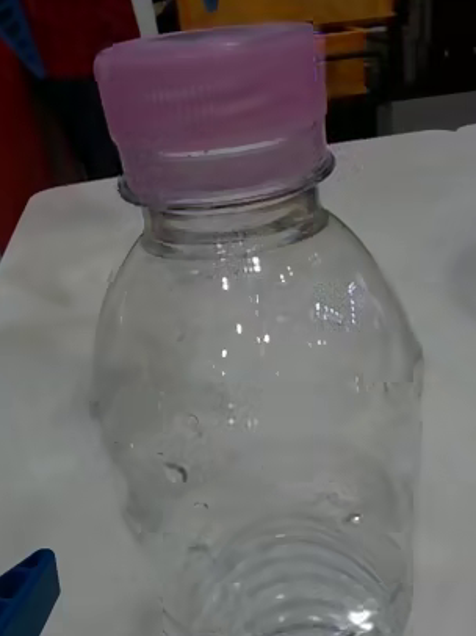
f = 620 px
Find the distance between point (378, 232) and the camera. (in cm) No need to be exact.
It's 59 cm away.
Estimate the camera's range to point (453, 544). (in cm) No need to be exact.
Point (453, 544) sits about 26 cm away.
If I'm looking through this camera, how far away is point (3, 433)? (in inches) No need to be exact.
It's roughly 15 in from the lens.
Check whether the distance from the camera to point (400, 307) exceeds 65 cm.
no
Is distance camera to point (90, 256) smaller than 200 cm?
yes
